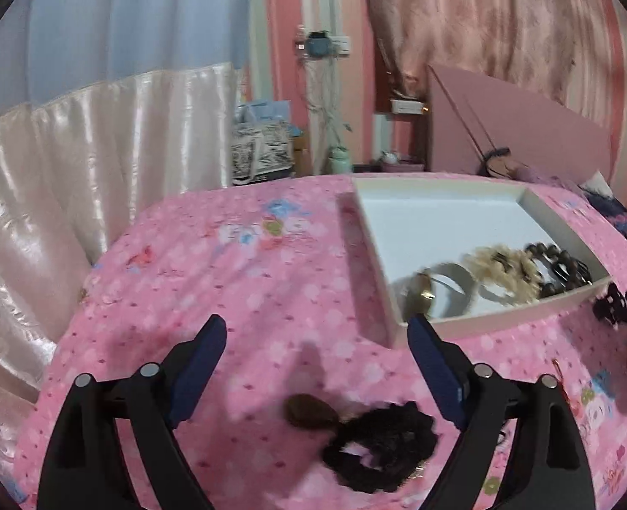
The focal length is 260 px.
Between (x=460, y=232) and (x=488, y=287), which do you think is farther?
(x=460, y=232)

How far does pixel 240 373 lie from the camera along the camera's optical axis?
6.66 inches

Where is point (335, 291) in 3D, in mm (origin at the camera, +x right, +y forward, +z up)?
(19, 232, -32)

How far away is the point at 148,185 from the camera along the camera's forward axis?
403 millimetres

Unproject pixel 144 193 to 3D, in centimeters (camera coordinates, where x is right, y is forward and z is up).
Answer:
(-30.8, 39.4, 11.0)

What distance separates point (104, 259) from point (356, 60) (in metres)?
1.113

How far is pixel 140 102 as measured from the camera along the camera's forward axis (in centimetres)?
30.5

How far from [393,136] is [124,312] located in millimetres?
1204

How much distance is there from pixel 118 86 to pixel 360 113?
3.240 ft

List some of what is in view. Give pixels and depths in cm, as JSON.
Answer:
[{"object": "black scrunchie", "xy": [379, 449], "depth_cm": 11.1}]

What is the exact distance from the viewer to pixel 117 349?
0.171 meters

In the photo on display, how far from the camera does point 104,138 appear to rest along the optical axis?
241 millimetres

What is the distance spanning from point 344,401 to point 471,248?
0.746 ft

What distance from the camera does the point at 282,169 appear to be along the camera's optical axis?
2.433 ft

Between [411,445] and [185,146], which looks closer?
[411,445]

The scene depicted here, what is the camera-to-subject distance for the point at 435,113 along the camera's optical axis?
0.904 m

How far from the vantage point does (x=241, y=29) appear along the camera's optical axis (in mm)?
745

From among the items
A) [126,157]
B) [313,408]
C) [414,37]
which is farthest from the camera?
[414,37]
